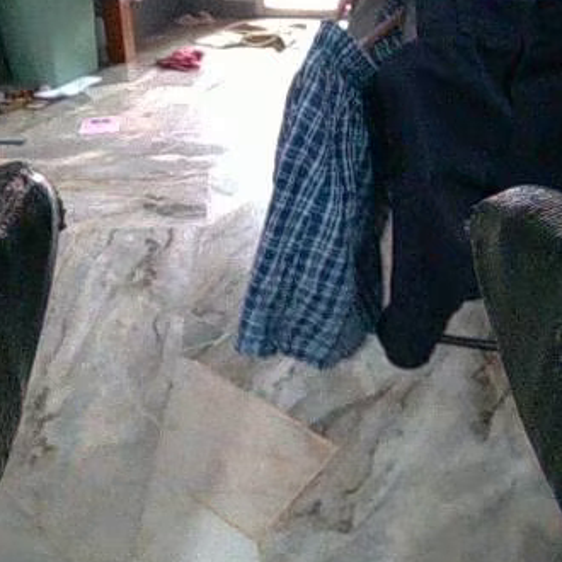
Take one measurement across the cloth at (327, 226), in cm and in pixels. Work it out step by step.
Real span ≈ 28.1 cm
Edge pixels: (300, 358), (364, 55)
Span in the image = √((364 − 300)² + (358 − 55)²) = 310 px
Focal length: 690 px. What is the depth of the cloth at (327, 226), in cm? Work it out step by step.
Distance = focal length × real span ÷ span in the image = 690 × 28.1 ÷ 310 = 62.5 cm
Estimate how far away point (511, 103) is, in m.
0.57
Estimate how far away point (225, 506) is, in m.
0.97
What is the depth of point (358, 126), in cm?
58.2
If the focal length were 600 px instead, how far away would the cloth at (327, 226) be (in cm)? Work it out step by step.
Distance = focal length × real span ÷ span in the image = 600 × 28.1 ÷ 310 = 54.4 cm
